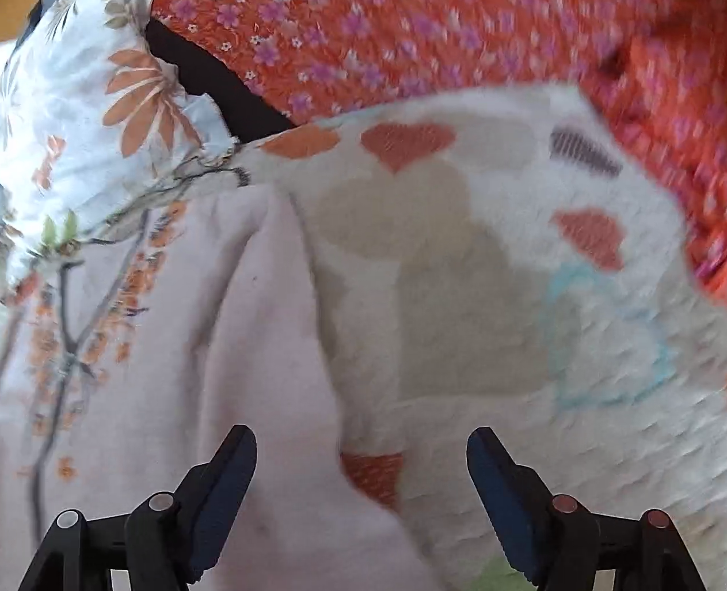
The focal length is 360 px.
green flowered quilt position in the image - no green flowered quilt in this image
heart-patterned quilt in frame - yes
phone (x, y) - not in view
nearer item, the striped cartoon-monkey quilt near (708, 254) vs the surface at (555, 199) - not found
